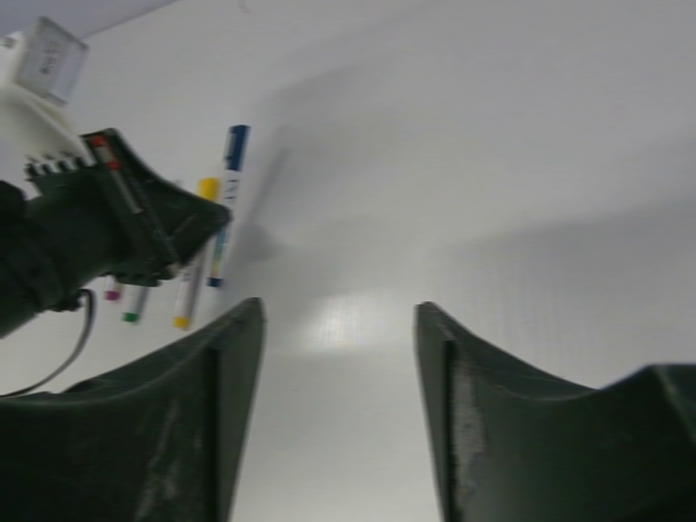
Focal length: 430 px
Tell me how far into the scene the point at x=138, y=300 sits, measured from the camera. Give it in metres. 0.382 metres
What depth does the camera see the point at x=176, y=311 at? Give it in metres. 0.357 metres
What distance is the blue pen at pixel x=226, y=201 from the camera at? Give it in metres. 0.360 metres
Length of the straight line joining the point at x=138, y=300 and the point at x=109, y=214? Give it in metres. 0.152 metres
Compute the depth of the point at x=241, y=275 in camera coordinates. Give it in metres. 0.354 metres
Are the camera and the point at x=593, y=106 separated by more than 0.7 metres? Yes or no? no
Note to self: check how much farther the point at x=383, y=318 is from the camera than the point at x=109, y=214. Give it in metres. 0.042 metres
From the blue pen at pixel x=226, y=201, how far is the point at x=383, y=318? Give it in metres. 0.168 metres
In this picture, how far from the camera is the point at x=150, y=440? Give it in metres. 0.070 metres
